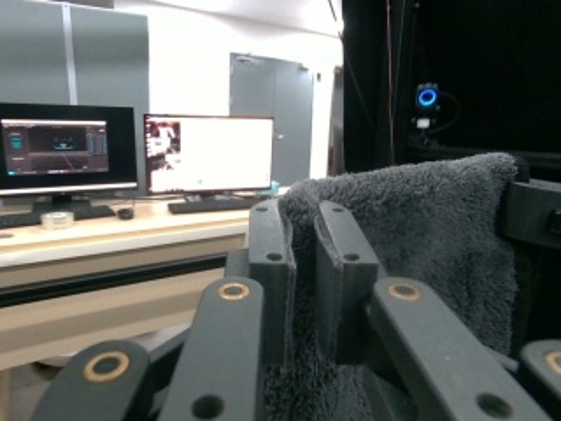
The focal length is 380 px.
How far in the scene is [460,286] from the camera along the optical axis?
0.566 ft

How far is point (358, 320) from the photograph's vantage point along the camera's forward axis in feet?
0.257

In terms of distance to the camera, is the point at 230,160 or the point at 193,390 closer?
the point at 193,390

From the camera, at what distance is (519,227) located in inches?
6.55

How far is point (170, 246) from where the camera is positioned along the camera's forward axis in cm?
136.3

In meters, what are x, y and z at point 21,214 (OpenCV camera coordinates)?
(-0.930, 0.016, 1.307)

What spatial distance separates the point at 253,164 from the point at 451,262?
1709mm

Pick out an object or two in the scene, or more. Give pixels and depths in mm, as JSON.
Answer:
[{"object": "desk", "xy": [107, 241], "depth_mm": 1229}, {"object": "towel", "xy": [421, 237], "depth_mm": 158}]

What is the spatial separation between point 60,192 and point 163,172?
425mm

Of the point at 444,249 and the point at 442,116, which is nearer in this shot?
the point at 444,249

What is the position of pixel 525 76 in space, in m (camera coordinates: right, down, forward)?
(0.729, -0.401, 1.175)

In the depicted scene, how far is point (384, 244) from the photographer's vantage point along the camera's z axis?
5.58 inches

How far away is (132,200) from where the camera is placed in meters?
1.709

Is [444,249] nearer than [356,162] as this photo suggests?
Yes

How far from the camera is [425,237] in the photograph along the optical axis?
159mm

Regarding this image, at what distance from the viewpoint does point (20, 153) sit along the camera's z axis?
1.393 metres

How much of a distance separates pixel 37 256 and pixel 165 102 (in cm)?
299.5

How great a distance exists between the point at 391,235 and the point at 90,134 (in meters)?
1.630
